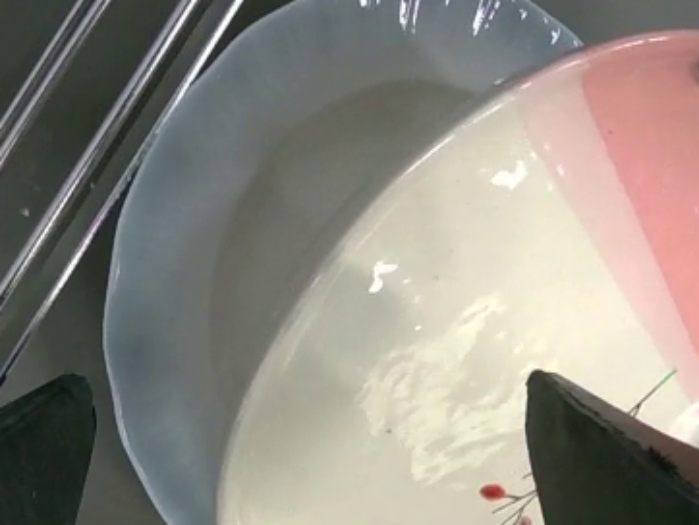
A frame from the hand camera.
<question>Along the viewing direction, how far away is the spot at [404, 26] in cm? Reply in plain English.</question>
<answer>Somewhere near 23.0 cm.</answer>
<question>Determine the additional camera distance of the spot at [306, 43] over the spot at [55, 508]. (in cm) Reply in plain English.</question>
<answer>The spot at [306, 43] is farther by 9.2 cm.</answer>
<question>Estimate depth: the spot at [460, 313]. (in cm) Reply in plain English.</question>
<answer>Looks like 18.9 cm.</answer>
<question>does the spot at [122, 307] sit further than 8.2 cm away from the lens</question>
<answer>yes</answer>
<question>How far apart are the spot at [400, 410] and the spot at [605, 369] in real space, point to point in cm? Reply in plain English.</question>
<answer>Best guess: 7.4 cm.</answer>
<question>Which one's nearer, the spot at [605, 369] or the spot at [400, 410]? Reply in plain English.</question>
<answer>Going with the spot at [400, 410].</answer>
